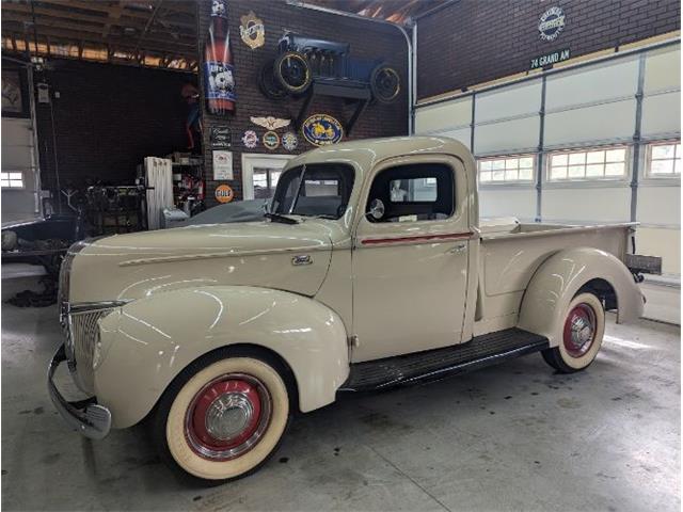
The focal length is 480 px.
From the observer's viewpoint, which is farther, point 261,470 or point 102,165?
point 102,165

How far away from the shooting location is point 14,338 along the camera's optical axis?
459cm

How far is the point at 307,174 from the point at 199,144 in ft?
30.6

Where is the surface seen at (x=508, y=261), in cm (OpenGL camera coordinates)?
(116, -4, -330)

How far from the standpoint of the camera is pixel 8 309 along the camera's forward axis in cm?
575

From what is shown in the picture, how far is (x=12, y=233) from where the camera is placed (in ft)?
20.7

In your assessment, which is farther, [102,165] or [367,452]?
[102,165]

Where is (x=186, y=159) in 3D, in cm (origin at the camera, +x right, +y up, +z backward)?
(-308, 192, -943)

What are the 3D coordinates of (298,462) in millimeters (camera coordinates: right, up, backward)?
(-223, -1064, -2449)

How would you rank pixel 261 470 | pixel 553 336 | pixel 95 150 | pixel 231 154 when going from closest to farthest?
pixel 261 470, pixel 553 336, pixel 231 154, pixel 95 150

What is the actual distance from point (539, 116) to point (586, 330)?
3.68m

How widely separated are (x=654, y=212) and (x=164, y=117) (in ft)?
35.8

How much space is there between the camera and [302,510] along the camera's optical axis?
82.0 inches

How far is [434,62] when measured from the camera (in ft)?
25.8

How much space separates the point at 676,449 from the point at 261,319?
7.58 ft

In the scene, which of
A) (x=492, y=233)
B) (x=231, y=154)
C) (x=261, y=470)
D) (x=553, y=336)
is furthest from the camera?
(x=231, y=154)

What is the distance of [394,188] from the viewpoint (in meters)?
2.97

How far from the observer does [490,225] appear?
4.09 metres

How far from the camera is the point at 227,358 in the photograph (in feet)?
7.22

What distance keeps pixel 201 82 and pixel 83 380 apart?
17.8 ft

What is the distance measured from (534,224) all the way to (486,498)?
2.82 m

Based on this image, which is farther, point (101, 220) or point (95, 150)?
point (95, 150)

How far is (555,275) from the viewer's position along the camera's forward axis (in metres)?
3.35
